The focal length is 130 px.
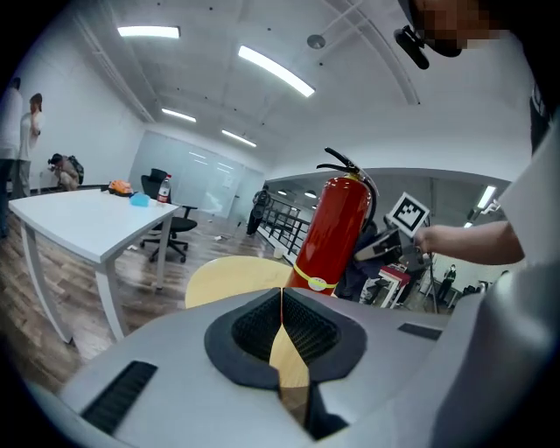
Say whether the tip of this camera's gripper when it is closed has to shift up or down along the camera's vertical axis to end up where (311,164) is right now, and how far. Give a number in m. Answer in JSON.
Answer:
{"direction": "up", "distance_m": 1.556}

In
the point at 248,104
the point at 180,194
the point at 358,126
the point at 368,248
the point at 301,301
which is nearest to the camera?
the point at 301,301

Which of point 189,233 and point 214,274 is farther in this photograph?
point 189,233

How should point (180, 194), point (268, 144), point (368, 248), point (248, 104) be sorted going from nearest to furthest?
point (368, 248), point (248, 104), point (180, 194), point (268, 144)

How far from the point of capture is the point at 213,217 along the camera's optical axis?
174.76 inches

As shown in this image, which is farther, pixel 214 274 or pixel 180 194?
pixel 180 194

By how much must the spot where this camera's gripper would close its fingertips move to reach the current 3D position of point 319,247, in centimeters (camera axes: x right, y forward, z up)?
(8.6, 19.6, -0.3)

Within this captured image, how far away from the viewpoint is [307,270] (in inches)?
12.12

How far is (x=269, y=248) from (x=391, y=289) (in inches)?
106.47

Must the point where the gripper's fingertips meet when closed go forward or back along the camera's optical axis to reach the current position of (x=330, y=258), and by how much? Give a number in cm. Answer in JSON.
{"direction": "forward", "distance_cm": 18.6}

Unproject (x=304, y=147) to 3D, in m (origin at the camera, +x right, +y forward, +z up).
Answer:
(0.717, 3.544, 2.247)

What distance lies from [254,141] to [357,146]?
421.9cm

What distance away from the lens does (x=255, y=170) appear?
204.43 inches

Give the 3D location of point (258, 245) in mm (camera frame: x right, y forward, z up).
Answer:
(-566, 3348, -563)

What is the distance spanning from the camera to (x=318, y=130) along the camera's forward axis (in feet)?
10.299

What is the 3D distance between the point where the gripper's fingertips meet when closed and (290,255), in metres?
3.001

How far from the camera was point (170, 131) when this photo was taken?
348.3 centimetres

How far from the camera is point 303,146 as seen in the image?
3.620 meters

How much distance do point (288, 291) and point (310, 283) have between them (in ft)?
0.730

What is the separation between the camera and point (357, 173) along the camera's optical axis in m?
0.304

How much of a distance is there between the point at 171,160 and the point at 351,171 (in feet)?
19.180

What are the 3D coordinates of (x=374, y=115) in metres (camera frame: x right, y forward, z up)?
(1.795, 1.764, 2.072)

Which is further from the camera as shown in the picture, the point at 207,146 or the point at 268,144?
the point at 268,144

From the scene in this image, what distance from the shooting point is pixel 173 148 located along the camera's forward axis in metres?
3.707

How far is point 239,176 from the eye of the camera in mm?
4971

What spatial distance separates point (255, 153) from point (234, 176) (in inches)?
50.93

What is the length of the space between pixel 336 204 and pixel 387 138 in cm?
250.4
